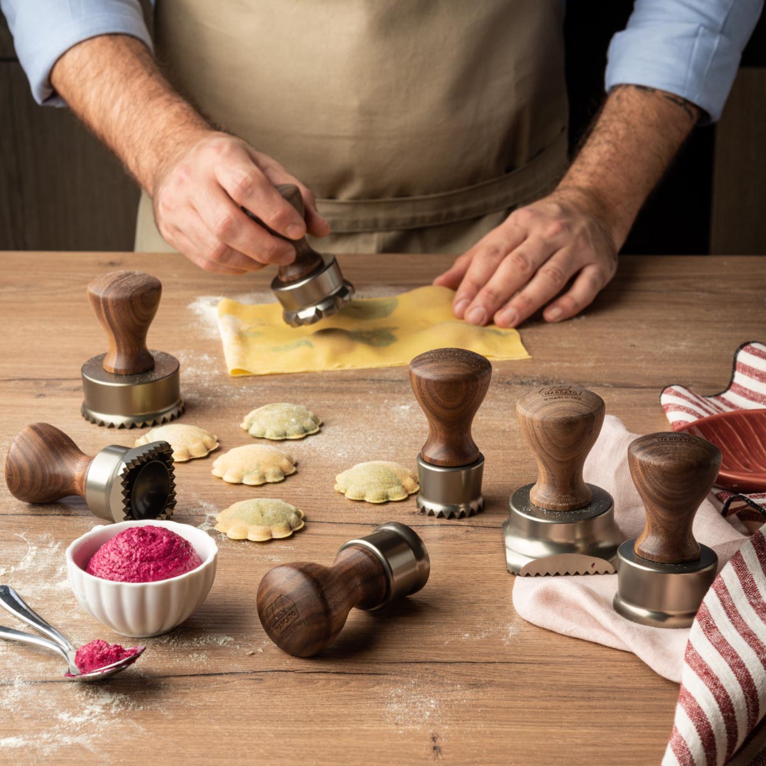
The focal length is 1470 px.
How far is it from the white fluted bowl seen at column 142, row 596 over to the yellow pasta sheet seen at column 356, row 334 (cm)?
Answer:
57.3 centimetres
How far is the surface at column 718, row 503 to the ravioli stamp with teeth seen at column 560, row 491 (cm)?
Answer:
13.2 centimetres
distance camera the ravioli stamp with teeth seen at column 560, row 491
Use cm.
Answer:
96.5 centimetres
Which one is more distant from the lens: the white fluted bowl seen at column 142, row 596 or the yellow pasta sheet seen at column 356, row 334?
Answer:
The yellow pasta sheet
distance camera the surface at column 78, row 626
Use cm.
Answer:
90.5 centimetres
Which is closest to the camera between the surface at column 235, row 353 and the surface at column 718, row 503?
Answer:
The surface at column 718, row 503
